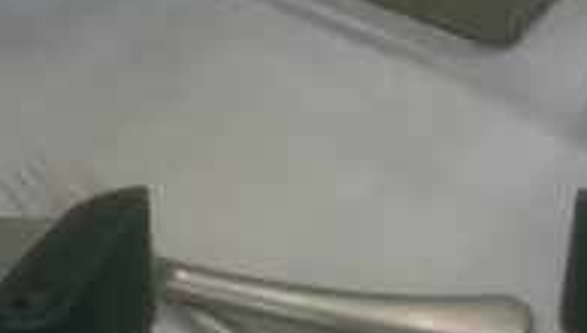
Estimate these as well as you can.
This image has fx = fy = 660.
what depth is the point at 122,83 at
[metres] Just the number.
0.294
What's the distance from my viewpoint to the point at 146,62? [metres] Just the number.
0.302
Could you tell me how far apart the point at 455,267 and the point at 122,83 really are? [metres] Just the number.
0.169
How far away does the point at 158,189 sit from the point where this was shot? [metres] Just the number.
0.248
